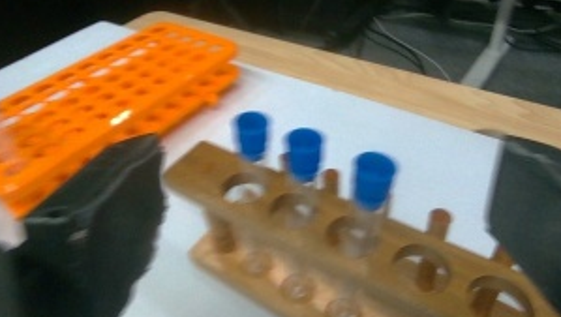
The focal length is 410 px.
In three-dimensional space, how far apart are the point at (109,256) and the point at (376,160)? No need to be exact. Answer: 11 centimeters
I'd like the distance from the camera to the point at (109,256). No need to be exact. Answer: 7 centimeters
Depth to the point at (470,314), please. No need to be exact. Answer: 15 centimeters
